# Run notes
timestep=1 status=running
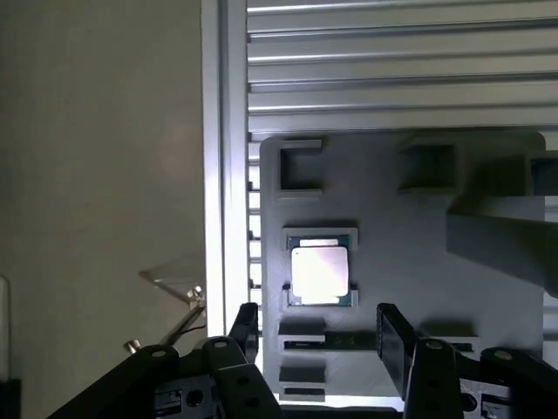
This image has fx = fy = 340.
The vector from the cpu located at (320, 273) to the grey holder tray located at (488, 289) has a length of 0.13 metres.
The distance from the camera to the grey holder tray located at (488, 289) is 0.26 metres.
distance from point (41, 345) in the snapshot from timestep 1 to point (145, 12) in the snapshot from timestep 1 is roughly 1.20 metres
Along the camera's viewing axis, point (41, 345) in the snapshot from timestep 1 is 1.20 metres out.
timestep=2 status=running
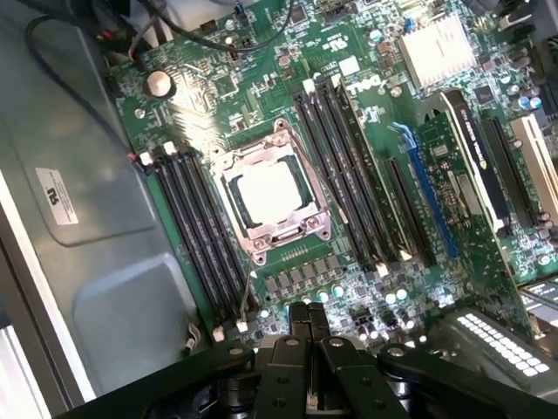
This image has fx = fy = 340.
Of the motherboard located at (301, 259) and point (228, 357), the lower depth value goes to point (228, 357).
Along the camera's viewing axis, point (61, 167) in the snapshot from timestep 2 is 0.19 metres out.
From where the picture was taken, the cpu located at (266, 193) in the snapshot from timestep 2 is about 0.27 metres away.
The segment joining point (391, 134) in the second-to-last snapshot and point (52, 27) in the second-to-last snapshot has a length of 1.37 metres.
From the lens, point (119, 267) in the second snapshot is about 0.20 metres away.
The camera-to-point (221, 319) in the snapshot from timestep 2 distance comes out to 0.28 metres.
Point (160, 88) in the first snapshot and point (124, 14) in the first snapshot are 0.28 metres apart.
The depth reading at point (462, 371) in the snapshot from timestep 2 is 0.09 metres.
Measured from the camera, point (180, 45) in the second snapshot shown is 0.28 metres away.
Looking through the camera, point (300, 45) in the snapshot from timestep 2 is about 0.27 metres away.
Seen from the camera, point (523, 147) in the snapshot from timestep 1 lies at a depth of 0.25 metres.
